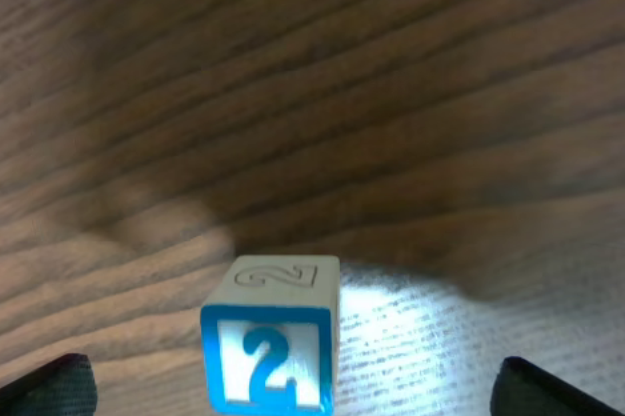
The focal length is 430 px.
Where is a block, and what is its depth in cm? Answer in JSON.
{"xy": [269, 318], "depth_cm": 9.3}
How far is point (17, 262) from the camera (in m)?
0.139
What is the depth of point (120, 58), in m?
0.115
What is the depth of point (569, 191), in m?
0.105
